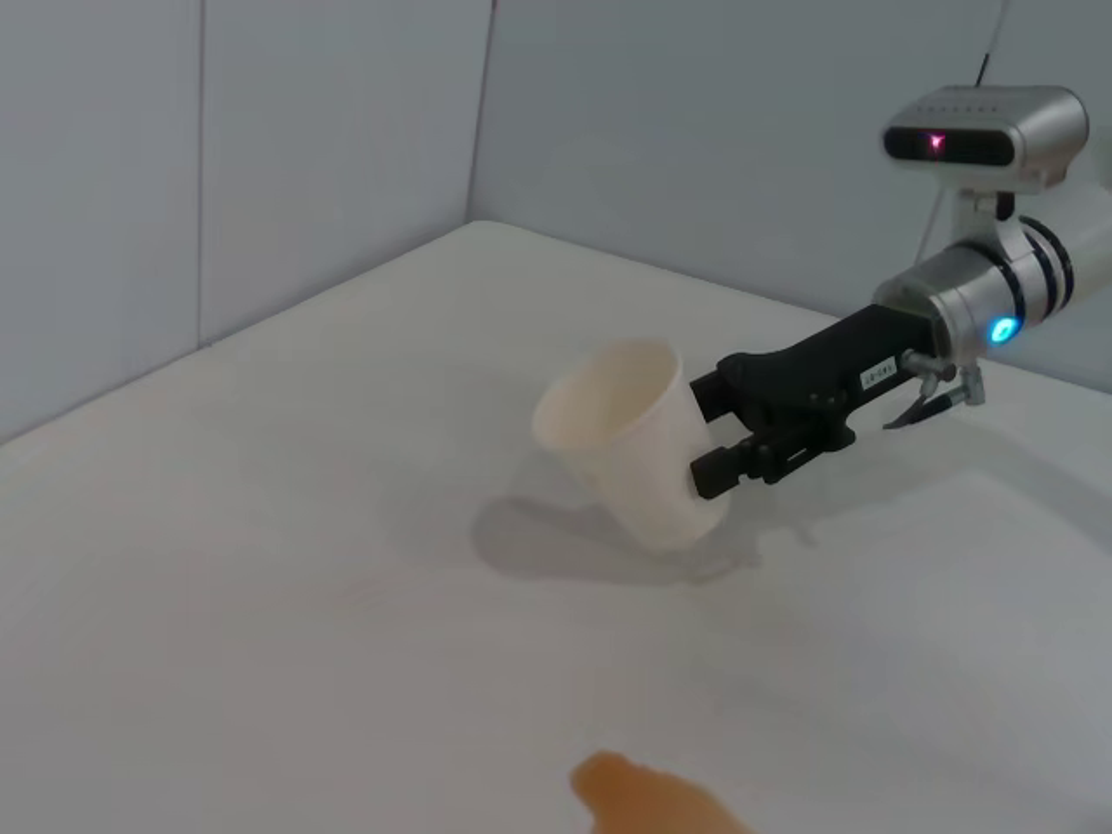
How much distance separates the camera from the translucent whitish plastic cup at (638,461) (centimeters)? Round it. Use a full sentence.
The translucent whitish plastic cup at (638,461) lies at roughly 46cm from the camera.
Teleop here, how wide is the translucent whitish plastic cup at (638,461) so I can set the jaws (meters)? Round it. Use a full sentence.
The estimated width of the translucent whitish plastic cup at (638,461) is 0.06m.
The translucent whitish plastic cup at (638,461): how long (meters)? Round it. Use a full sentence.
The object referred to as the translucent whitish plastic cup at (638,461) is roughly 0.10m long.
